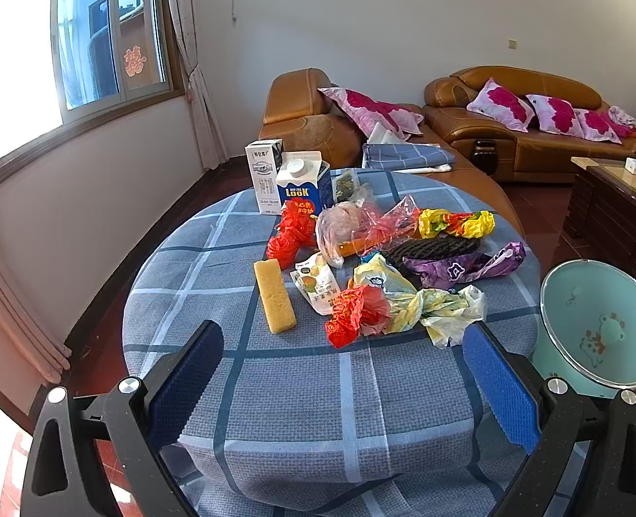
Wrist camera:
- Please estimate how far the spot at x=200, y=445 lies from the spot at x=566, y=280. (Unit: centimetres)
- About 48.6 cm, straight-line.
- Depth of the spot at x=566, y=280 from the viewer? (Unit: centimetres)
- Its depth is about 32.1 cm.
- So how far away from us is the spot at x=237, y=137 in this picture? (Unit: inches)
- 100.6 in or so.
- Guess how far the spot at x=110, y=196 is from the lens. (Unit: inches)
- The camera is 54.0 in from the spot at x=110, y=196.
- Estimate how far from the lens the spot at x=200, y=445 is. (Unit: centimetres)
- The spot at x=200, y=445 sits about 20.1 cm away.
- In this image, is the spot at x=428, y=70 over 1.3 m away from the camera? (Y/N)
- Y
